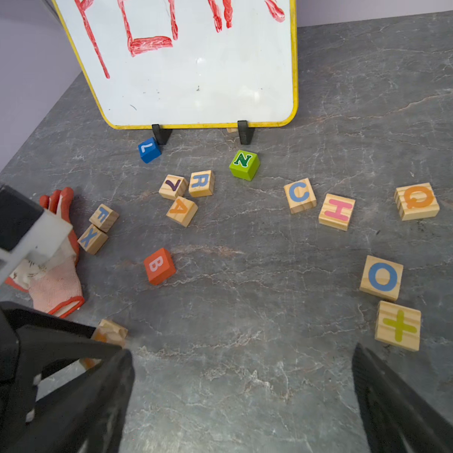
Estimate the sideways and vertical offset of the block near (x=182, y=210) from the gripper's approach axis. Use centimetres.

7.8cm left, 4.7cm down

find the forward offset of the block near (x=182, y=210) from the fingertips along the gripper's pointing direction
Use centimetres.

23.6cm

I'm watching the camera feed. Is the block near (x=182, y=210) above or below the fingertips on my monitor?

above

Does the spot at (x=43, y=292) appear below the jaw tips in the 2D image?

no

